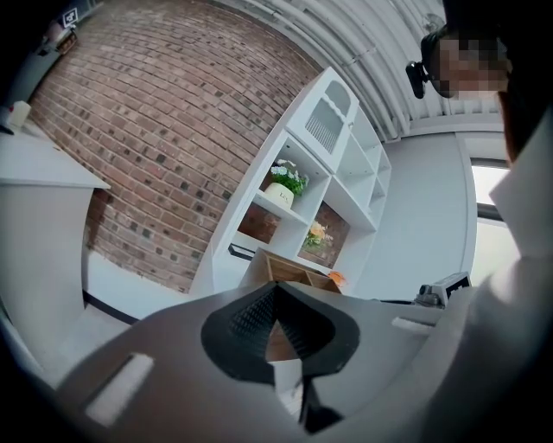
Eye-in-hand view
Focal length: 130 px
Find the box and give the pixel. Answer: (289, 272)
